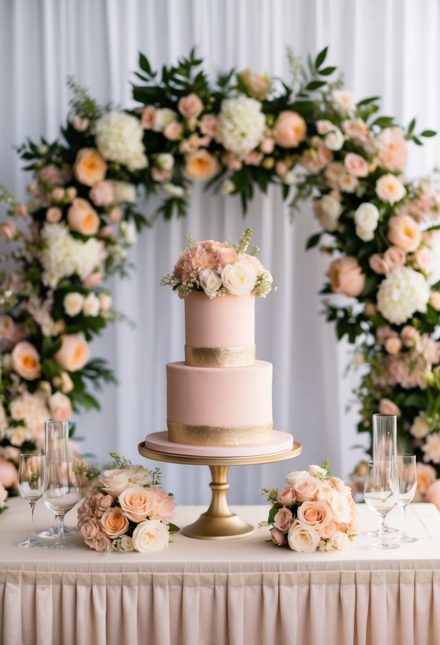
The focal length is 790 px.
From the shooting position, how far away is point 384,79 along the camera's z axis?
4.17m

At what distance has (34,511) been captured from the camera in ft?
8.42

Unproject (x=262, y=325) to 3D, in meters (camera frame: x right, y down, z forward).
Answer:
(0.23, 0.02, 4.25)

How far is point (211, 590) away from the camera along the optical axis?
2148 millimetres

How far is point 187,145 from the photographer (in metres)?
3.67

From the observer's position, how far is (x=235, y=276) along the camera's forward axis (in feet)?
7.72

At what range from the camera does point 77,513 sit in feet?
8.18

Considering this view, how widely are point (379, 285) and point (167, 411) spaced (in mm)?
1597

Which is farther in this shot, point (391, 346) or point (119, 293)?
point (119, 293)

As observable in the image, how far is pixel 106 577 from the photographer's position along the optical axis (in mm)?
2141

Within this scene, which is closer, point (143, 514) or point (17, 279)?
point (143, 514)

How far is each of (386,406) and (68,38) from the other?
99.2 inches

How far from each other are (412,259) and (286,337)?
0.87 m

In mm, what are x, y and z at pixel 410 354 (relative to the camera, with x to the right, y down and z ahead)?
(873, 145, 3639)

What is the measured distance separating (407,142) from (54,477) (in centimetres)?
273

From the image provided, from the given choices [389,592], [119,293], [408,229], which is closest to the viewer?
[389,592]

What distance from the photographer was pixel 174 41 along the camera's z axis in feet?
13.6

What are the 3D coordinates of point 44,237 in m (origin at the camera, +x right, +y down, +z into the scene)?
(-0.82, -0.40, 3.70)

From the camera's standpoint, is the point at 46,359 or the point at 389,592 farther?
the point at 46,359

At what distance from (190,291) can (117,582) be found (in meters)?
0.87

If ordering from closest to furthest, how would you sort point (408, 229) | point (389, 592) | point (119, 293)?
point (389, 592) → point (408, 229) → point (119, 293)

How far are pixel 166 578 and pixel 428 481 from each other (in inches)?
70.9

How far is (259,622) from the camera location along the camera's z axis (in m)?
2.17
